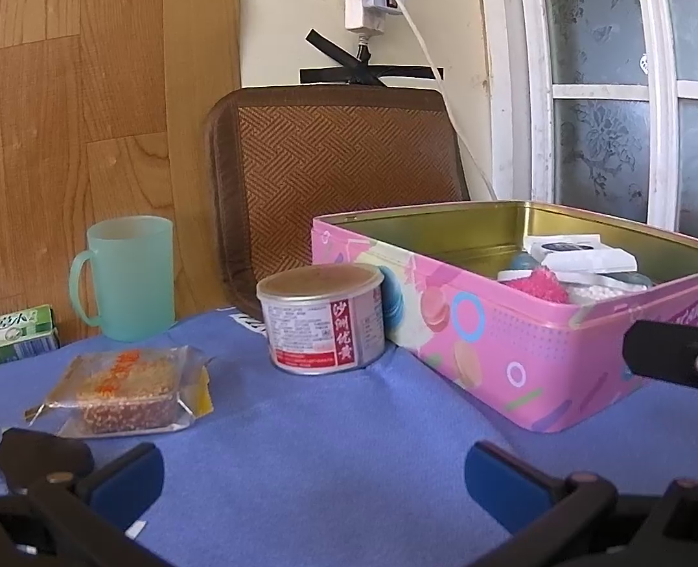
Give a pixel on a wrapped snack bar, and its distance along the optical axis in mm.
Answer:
[125,392], 232 mm

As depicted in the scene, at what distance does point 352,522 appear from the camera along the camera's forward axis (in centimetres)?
17.3

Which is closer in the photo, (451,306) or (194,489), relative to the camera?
(194,489)

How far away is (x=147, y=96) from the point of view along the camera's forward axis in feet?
1.451

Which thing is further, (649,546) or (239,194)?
(239,194)

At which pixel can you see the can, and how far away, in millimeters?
[323, 327], 293 millimeters

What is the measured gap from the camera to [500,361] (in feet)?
0.795

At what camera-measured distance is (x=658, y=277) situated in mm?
416

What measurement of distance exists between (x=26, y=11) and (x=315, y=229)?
38.0 cm

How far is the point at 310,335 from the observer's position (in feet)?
0.969

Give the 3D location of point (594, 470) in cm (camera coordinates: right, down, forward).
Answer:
(11.6, 8.3, 19.1)

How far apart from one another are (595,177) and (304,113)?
0.427 m

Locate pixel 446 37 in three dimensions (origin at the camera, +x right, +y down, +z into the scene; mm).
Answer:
(147, -368, 642)

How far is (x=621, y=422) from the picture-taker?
0.226m

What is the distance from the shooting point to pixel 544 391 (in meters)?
0.220

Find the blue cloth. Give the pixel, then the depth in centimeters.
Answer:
[310,440], 22.9 centimeters

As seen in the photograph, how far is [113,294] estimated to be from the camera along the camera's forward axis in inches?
14.89

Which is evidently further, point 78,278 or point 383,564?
point 78,278

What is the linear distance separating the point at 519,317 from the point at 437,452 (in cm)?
7.6

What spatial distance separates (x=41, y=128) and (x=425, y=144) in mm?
458
